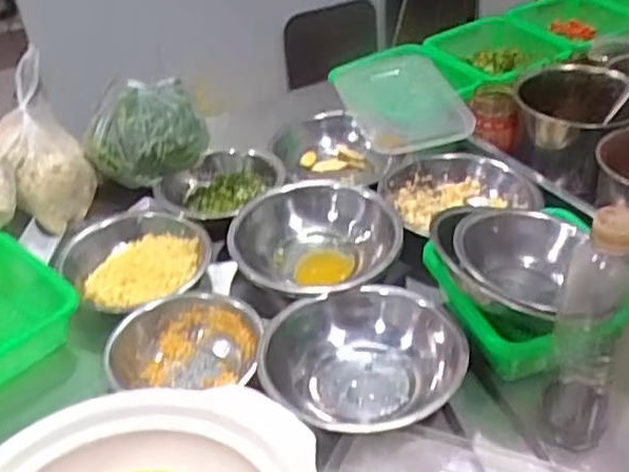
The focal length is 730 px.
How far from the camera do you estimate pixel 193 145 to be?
3.091ft

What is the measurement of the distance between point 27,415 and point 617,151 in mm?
687

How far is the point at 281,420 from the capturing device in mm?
601

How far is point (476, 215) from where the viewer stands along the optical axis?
2.477 ft

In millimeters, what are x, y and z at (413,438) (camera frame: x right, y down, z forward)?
(85, 174, 626)

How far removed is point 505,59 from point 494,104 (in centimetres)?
18.1

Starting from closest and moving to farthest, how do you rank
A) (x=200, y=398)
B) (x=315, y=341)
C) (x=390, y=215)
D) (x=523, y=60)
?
(x=200, y=398), (x=315, y=341), (x=390, y=215), (x=523, y=60)

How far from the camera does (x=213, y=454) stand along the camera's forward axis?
0.600 meters

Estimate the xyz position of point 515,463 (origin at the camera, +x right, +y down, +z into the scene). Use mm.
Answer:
(168, 189, 610)

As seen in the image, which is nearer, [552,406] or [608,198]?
[552,406]

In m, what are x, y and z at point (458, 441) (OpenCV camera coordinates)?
(0.124, 0.177, 0.628)

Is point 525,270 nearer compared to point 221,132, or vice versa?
point 525,270

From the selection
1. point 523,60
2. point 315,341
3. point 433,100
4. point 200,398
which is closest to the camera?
point 200,398

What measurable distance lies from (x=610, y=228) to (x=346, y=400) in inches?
11.22

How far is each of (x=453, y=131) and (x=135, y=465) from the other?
1.923ft

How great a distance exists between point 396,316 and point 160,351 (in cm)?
23.8

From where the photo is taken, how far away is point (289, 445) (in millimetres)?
589

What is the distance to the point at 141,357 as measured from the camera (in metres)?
0.719

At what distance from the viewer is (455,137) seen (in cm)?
95.7

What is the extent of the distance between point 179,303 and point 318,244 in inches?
7.58

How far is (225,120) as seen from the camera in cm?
112.7

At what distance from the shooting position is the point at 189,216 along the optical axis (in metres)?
0.853

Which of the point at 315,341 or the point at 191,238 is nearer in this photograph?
the point at 315,341
